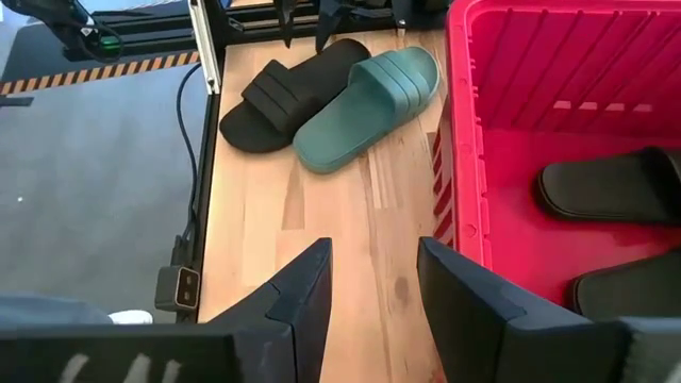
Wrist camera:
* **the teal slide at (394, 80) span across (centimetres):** 10
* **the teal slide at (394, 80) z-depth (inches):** 19
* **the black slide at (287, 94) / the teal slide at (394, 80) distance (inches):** 6
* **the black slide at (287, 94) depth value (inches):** 20
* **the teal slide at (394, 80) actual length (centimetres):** 25
